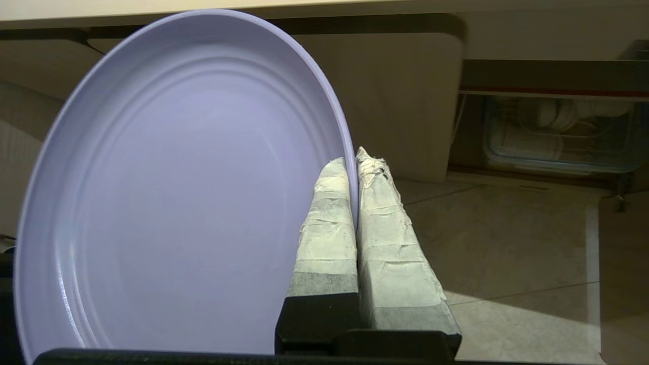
Operator: Quick one: depth of the dish at (172, 192)?
Robot: 0.172 m.
Operator: Measure the dish at (172, 192) to the point at (251, 214), straight line.
Robot: 0.049 m.
Operator: Quick one: depth of the point at (227, 300)?
Robot: 0.153 m.
Operator: Report the point-to-point distance between the point at (9, 33) and the point at (580, 322).
Robot: 1.182 m.
Operator: Which is closer to where the photo was taken from, the point at (580, 322) or the point at (222, 194)?
Robot: The point at (222, 194).
Operator: Range to the point at (67, 316)?
Robot: 0.163 m.
